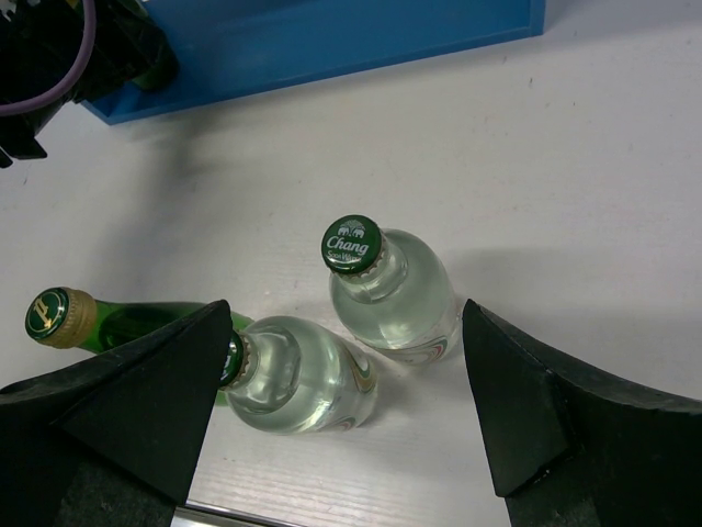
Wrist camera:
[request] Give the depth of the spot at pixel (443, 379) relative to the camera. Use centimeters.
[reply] 31.2 cm.
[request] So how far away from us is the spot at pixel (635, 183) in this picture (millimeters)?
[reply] 317 mm.
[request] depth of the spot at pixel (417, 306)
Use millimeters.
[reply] 217 mm.
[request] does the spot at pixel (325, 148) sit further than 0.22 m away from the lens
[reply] Yes.
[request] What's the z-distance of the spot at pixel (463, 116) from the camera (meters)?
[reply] 0.382 m.
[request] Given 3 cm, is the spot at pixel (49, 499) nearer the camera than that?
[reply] No.
